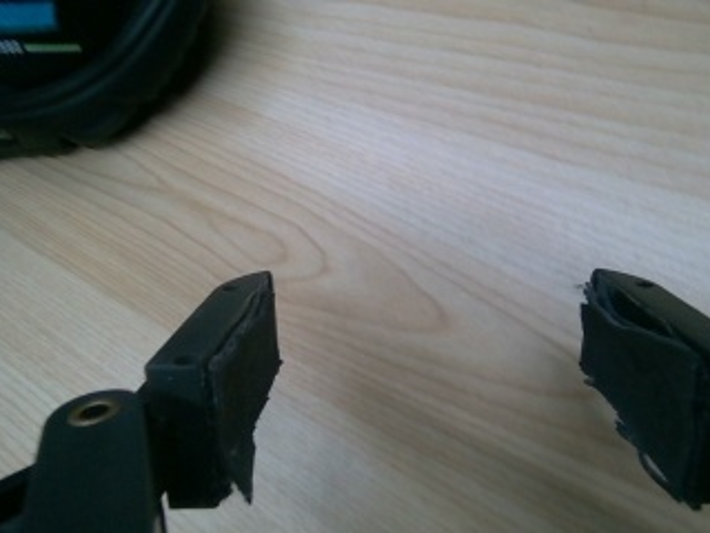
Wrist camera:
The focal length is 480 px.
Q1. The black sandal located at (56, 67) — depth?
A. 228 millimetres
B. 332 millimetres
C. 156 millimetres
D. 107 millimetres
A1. C. 156 millimetres

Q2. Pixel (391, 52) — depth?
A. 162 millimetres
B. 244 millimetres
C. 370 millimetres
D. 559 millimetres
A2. A. 162 millimetres

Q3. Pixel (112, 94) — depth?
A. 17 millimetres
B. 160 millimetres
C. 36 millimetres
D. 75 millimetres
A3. B. 160 millimetres

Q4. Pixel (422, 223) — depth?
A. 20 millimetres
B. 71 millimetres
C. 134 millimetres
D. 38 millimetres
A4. C. 134 millimetres

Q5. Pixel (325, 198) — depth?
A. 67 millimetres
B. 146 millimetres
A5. B. 146 millimetres

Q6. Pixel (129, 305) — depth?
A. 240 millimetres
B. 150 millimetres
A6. B. 150 millimetres

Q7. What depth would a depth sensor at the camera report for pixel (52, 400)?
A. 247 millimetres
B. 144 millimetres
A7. B. 144 millimetres

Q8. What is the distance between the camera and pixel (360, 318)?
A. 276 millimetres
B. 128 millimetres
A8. B. 128 millimetres

